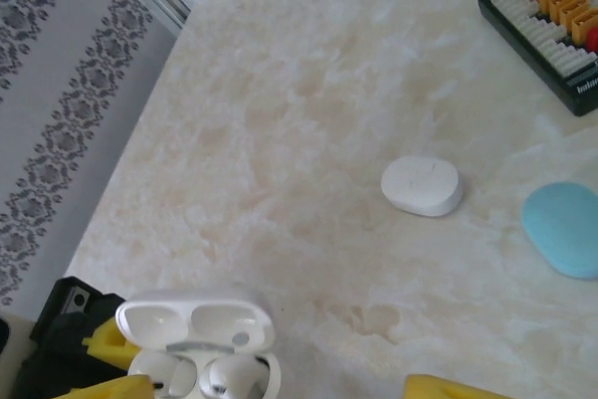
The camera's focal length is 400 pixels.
right or left: where does the open case at 207,352 have to go to get to the white pebble case at 419,185?
Right.
Relative to the open case at 207,352, is the light-blue case at 563,229 on the left or the right in the image?
Right.
Destination is the open case at 207,352. Moving the light-blue case at 563,229 there: closer to the camera or farther from the camera?
Closer.
Thinking about the open case at 207,352, would the white pebble case at 419,185 need to go farther away from the camera or closer to the camera to end up in the same spot?
Closer.
To get to the open case at 207,352, does the light-blue case at 563,229 need to travel up or down in the frame?
Down.
